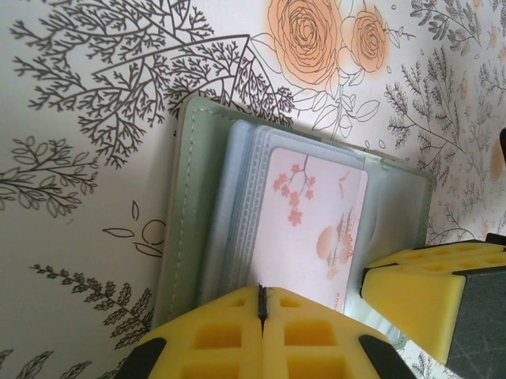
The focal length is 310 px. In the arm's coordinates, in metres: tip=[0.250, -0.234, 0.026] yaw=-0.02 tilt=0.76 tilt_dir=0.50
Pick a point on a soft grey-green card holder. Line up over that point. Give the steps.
Soft grey-green card holder: pixel (186, 237)
Spot straight below the gripper: (234, 288)
Error right in the image ~ -0.017 m
Error up in the image ~ 0.021 m
Image right, in the arm's axes = (cos(yaw), sin(yaw)) = (cos(-0.02), sin(-0.02)) = (1.000, -0.020)
Image up, in the arm's axes = (-sin(yaw), cos(yaw)) = (0.020, 1.000)
Move = error right * image right + error up * image up = -0.017 * (1.000, -0.020) + 0.021 * (0.020, 1.000) = (-0.017, 0.021) m
Goal = tip + move = (0.250, -0.234) + (-0.017, 0.021) = (0.233, -0.213) m
Distance to move = sqrt((-0.017)**2 + 0.021**2) = 0.027 m
Lined up to begin with (within 0.02 m)? 0.027 >= 0.02, so no
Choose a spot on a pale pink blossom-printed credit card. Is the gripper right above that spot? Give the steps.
Pale pink blossom-printed credit card: pixel (316, 229)
Spot straight below the gripper: (234, 288)
Error right in the image ~ 0.030 m
Error up in the image ~ 0.018 m
Image right, in the arm's axes = (cos(yaw), sin(yaw)) = (cos(-0.02), sin(-0.02)) = (1.000, -0.020)
Image up, in the arm's axes = (-sin(yaw), cos(yaw)) = (0.020, 1.000)
Move = error right * image right + error up * image up = 0.030 * (1.000, -0.020) + 0.018 * (0.020, 1.000) = (0.030, 0.017) m
Goal = tip + move = (0.250, -0.234) + (0.030, 0.017) = (0.280, -0.217) m
Distance to move = sqrt(0.030**2 + 0.017**2) = 0.034 m
Lined up (within 0.02 m)? 0.034 >= 0.02, so no
